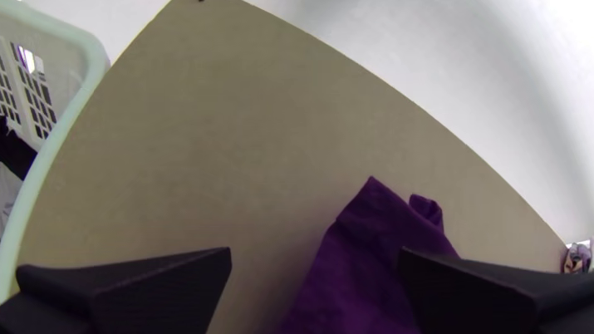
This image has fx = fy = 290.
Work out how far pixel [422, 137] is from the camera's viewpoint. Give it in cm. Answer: 29.3
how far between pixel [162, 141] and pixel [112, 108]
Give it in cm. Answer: 4.4
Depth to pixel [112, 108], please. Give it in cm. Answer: 15.9
